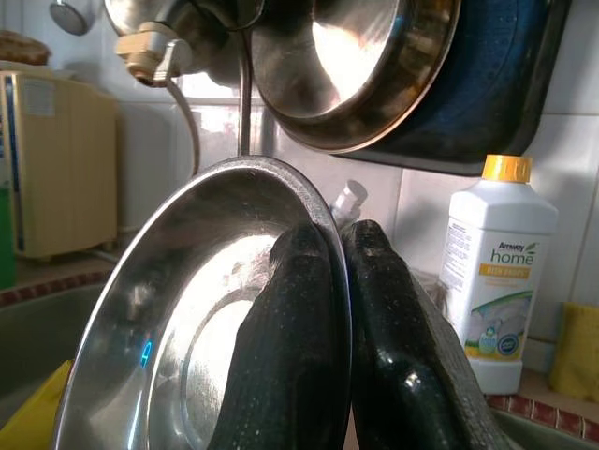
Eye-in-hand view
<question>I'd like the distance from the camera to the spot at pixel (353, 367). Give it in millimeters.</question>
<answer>69 mm</answer>
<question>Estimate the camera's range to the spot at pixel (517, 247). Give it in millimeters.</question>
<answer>325 mm</answer>
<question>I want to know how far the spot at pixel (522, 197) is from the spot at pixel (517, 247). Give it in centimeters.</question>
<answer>4.3 cm</answer>
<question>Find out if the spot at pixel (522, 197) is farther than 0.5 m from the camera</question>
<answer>no</answer>
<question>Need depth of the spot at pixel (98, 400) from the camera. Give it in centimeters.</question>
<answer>17.1 cm</answer>
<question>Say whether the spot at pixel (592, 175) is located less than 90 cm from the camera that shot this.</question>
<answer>yes</answer>
